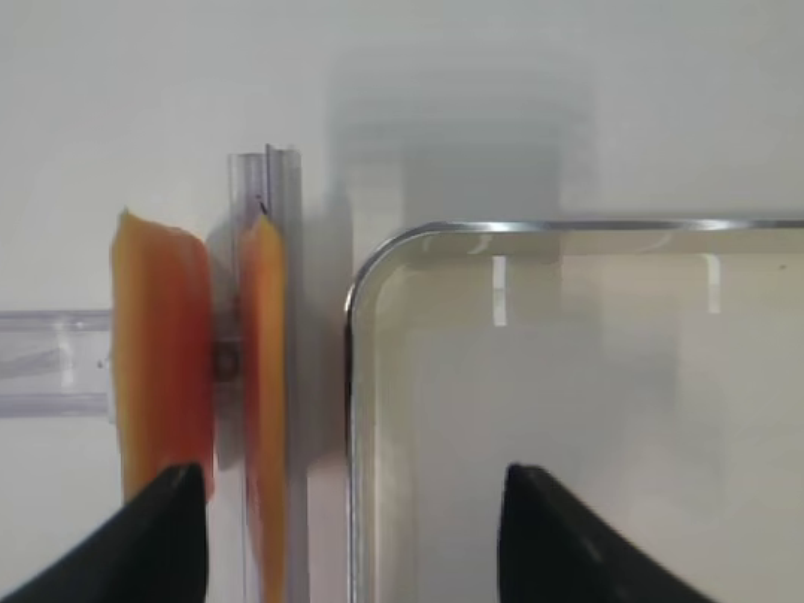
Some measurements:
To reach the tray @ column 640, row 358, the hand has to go right.
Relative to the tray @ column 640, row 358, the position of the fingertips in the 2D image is lower.
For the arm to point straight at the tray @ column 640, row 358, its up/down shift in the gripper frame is 3.0 centimeters down.
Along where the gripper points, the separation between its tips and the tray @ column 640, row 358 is 12.2 centimeters.
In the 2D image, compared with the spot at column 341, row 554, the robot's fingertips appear higher.
